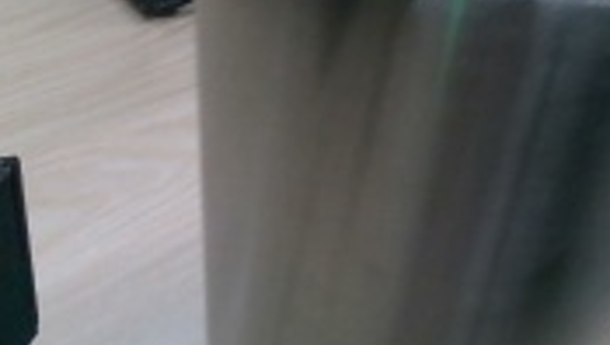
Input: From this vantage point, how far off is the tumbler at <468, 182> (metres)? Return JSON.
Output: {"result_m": 0.100}
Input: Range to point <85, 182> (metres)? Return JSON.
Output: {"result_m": 0.271}
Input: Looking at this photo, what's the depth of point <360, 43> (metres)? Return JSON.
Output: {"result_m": 0.092}
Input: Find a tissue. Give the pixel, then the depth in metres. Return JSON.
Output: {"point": null, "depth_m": null}
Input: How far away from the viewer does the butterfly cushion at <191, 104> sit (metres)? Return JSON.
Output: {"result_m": null}
